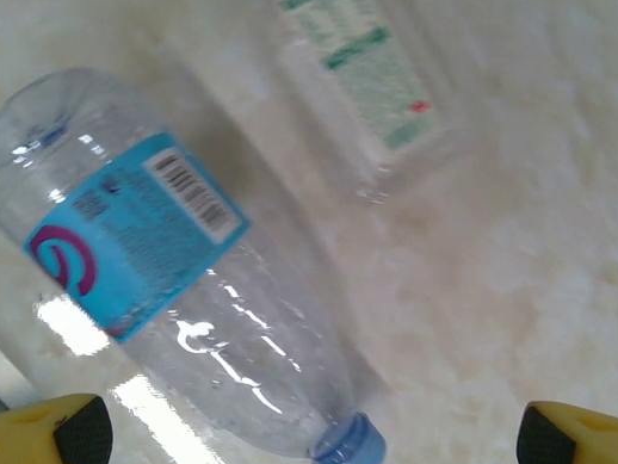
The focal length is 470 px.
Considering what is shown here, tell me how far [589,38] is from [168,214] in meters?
0.239

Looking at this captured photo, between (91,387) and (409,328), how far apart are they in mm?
159

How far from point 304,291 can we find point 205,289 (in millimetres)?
82

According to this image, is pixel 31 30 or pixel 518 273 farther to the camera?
pixel 518 273

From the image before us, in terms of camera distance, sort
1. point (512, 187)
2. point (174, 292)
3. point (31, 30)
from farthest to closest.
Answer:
point (512, 187)
point (31, 30)
point (174, 292)

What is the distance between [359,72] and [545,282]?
157 mm

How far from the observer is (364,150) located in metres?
0.178

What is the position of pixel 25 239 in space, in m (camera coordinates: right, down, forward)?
(-0.094, 0.002, 0.155)

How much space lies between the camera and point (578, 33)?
0.821 feet

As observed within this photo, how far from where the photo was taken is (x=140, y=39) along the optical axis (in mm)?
222

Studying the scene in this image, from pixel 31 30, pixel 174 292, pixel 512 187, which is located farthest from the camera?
pixel 512 187

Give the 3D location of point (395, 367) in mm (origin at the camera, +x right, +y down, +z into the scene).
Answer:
(45, 70, 239)

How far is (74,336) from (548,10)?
29.0 cm

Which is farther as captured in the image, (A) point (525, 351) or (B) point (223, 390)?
(A) point (525, 351)

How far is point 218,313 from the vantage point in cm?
16.1

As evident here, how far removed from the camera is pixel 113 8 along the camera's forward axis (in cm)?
22.1

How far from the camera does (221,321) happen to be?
6.38 inches

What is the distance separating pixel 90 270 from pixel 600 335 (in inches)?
10.13

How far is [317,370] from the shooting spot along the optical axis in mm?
204

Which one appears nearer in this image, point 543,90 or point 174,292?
point 174,292

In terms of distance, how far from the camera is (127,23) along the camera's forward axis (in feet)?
0.727

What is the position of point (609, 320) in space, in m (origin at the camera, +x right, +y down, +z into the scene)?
(0.166, 0.049, 0.254)

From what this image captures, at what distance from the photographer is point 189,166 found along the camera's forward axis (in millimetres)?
171
